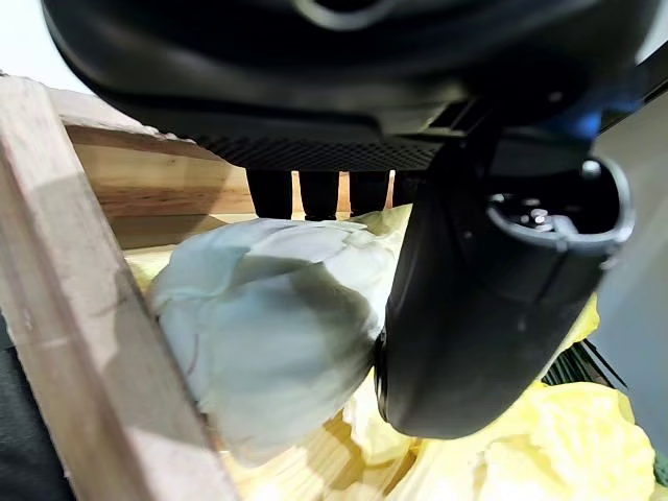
Of the two, the spot at pixel (288, 254) and the spot at pixel (469, 310), the one nearest the camera is the spot at pixel (469, 310).
The distance from the spot at pixel (288, 254) to the spot at pixel (252, 242) is 0.4 inches.
The estimated distance from the spot at pixel (469, 310) to the spot at pixel (236, 452) is 2.7 inches.
